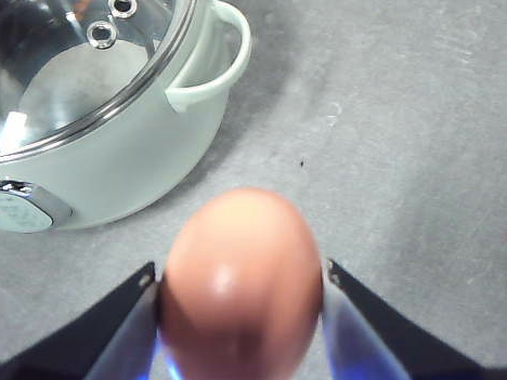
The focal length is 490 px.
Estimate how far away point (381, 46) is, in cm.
42.7
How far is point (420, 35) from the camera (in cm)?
42.6
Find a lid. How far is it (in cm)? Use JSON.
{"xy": [13, 54], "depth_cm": 43.2}
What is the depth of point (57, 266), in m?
0.38
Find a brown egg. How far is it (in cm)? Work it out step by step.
Location: (239, 289)
Edges: (160, 297), (321, 297)
Apparent size = 321 − 160 = 161 px
Actual size ≈ 3.9 cm
Distance from the camera = focal length × actual size ÷ apparent size = 490 × 3.9 ÷ 161 = 11.9 cm
